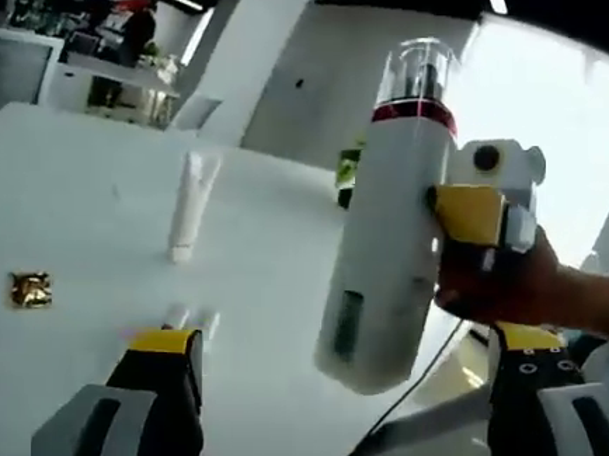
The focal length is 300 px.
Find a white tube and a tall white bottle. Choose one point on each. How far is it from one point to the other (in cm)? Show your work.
White tube: at (201, 167), depth ≈ 37.9 cm
Tall white bottle: at (386, 268), depth ≈ 10.9 cm
Difference across the image ≈ 23.0 cm
Depth difference = 37.9 - 10.9 = 27.0 cm
Total distance = sqrt(difference across the image^2 + depth difference^2) = sqrt(23.0^2 + 27.0^2) = 35.5 cm
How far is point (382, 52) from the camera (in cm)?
287.4
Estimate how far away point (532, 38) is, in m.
2.042
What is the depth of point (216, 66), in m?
2.436
